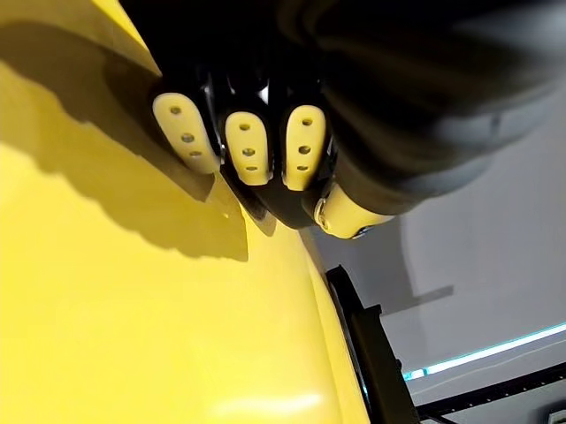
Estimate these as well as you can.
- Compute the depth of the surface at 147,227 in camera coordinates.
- 2.6 inches
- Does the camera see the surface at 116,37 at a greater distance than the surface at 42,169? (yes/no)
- Yes
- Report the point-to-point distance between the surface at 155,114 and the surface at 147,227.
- 1.4 inches
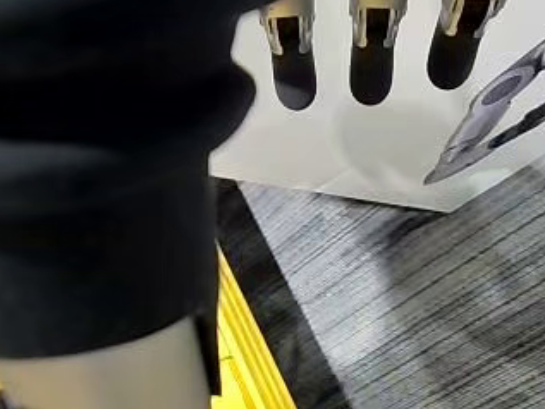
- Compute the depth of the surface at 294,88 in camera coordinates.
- 6.3 inches
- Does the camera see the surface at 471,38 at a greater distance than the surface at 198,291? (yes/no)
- Yes
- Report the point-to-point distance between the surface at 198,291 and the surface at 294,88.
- 4.2 inches
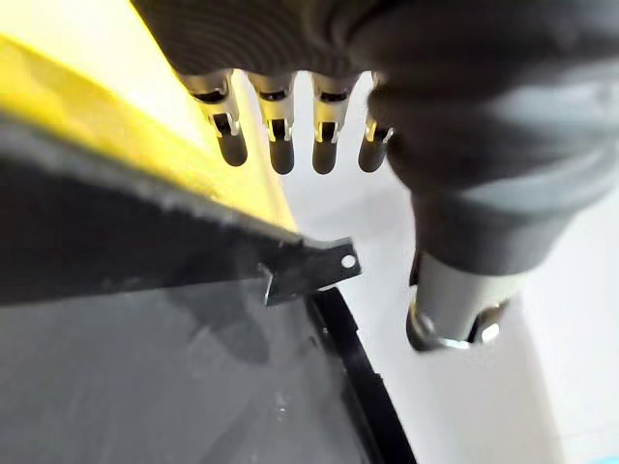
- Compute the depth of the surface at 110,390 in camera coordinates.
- 2.8 inches
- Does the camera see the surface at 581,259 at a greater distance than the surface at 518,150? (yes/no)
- Yes
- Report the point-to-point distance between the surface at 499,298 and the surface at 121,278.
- 5.1 inches
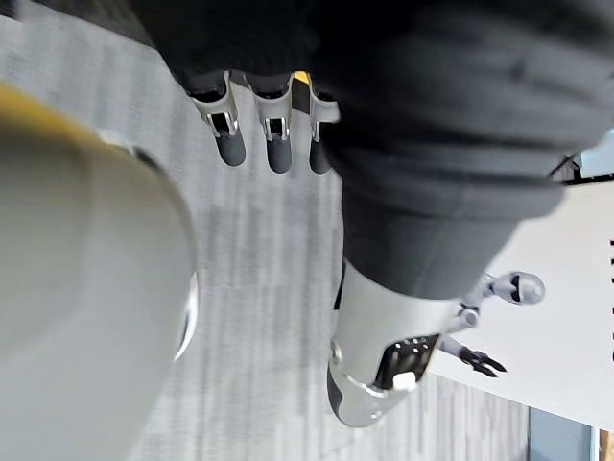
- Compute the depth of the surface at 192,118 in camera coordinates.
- 24.4 inches
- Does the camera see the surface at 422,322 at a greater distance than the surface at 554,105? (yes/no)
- Yes
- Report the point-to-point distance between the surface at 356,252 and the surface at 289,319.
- 28.0 inches
